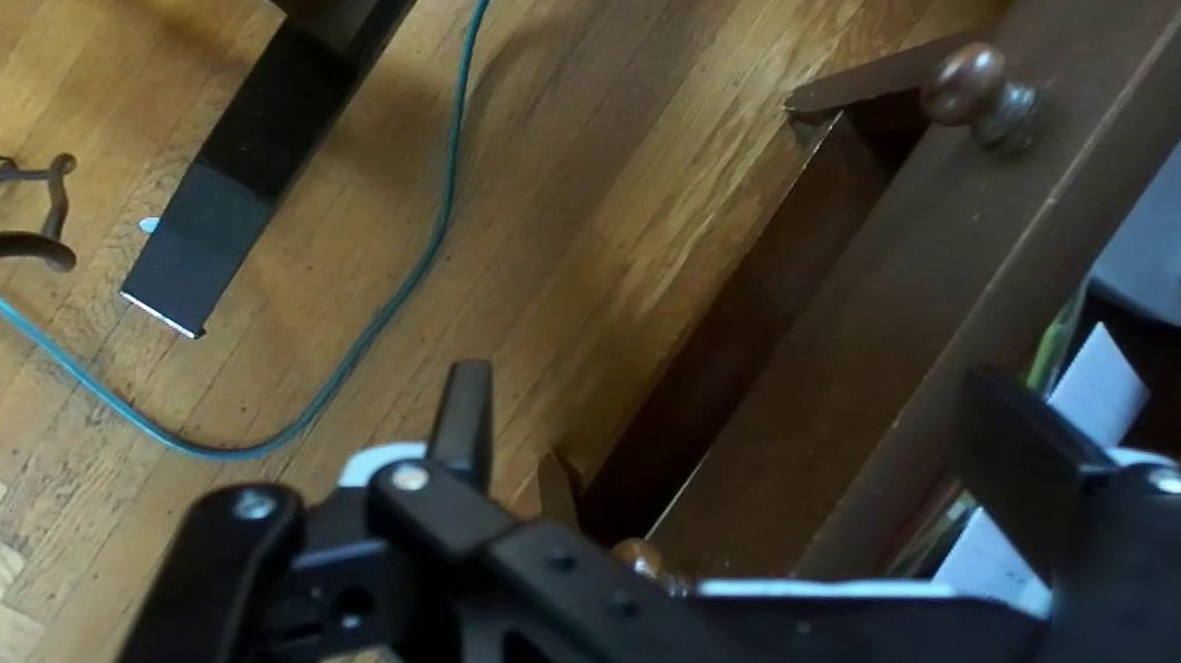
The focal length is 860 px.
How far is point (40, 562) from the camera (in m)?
0.857
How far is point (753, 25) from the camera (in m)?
0.837
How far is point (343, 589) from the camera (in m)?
0.113
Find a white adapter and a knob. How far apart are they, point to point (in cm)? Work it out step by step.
White adapter: at (1180, 258), depth ≈ 28.1 cm
Knob: at (971, 96), depth ≈ 25.6 cm
Offset in the image plane ≈ 9.3 cm
Depth offset = 28.1 - 25.6 = 2.5 cm
Straight-line distance = sqrt(offset in the image plane^2 + depth offset^2) = sqrt(9.3^2 + 2.5^2) = 9.6 cm
